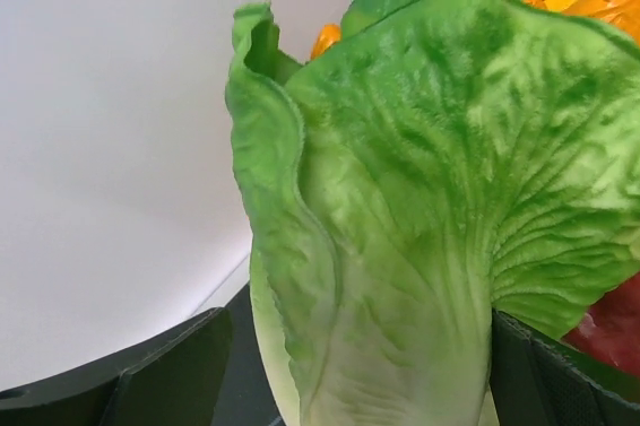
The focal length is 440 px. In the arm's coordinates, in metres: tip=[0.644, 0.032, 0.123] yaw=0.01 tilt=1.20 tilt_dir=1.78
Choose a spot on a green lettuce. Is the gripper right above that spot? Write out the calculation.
Green lettuce: pixel (427, 248)
Going straight down, the gripper lands at: (354, 324)
Gap right in the picture ≈ 0.039 m
Gap up in the picture ≈ 0.010 m
Picture right, in the arm's axes = (cos(yaw), sin(yaw)) = (cos(0.01), sin(0.01)) = (1.000, 0.010)
Picture up, in the arm's axes = (-sin(yaw), cos(yaw)) = (-0.010, 1.000)
Move = gap right · picture right + gap up · picture up = 0.039 · (1.000, 0.010) + 0.010 · (-0.010, 1.000) = (0.039, 0.010) m
Target = tip + move = (0.644, 0.032) + (0.039, 0.010) = (0.683, 0.042) m
Length of the move = √(0.039² + 0.010²) = 0.040 m
Lined up (within 0.02 m)? 0.040 ≥ 0.02, so no
